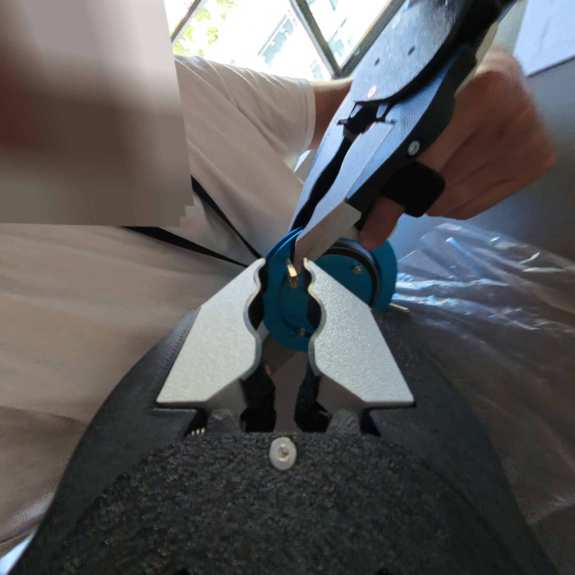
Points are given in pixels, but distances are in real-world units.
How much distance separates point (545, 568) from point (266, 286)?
117 millimetres

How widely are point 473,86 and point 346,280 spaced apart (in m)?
0.125

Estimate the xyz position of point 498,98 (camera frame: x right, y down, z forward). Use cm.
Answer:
(10.0, -9.0, 11.5)

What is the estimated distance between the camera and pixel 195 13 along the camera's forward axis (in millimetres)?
1411

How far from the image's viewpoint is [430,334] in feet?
0.629

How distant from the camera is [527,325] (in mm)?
156

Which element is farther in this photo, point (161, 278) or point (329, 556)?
point (161, 278)

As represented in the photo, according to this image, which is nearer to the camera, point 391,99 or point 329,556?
point 329,556

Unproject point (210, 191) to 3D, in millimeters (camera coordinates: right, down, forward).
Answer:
(-94, -119, 298)

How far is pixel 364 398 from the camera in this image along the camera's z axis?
0.209 ft

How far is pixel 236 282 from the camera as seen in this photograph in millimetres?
113

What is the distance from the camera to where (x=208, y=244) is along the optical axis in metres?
0.293

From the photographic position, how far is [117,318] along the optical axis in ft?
0.741

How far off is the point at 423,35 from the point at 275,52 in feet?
7.687

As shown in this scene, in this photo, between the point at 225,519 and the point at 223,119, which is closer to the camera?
the point at 225,519

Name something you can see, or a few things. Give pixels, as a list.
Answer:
- bright window (280, 31)
- clear plastic sheet (466, 280)

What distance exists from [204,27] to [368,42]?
1123 millimetres

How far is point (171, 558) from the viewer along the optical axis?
1.48 inches
